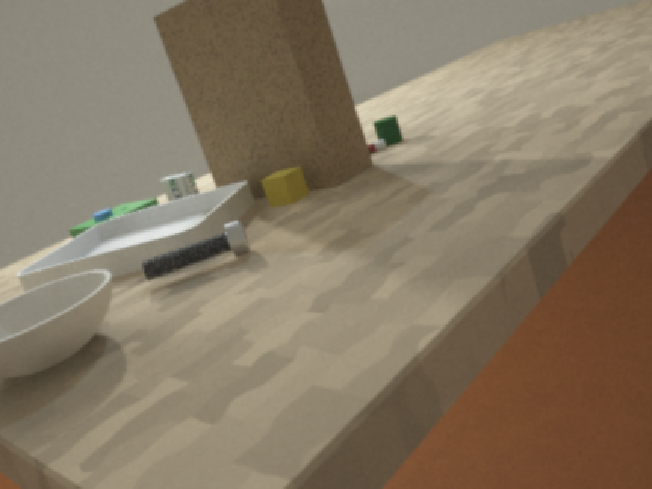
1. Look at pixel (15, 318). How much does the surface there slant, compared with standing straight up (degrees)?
29
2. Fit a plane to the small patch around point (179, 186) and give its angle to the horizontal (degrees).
90
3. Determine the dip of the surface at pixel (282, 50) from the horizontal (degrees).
89
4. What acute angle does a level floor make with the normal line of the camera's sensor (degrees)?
17
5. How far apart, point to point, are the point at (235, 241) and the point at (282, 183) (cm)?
12.8
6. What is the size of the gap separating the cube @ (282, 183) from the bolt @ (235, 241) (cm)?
10.1
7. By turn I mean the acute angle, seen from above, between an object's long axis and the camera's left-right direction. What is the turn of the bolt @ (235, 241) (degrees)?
9
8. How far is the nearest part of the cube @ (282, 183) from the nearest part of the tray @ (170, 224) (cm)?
3.1
